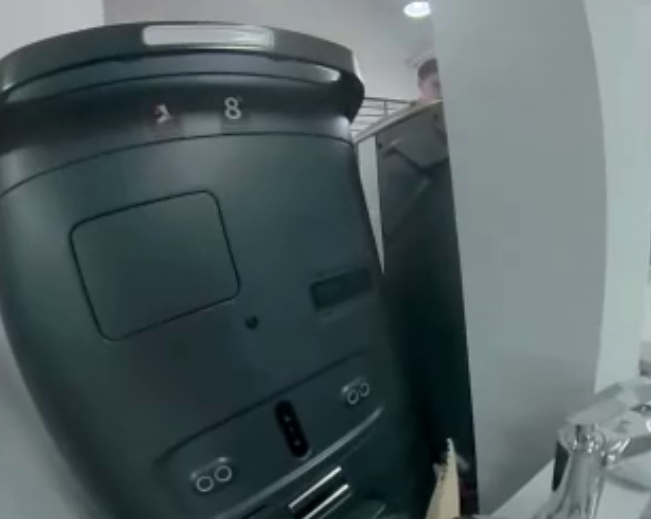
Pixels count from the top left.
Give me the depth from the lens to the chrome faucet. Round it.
5 in.
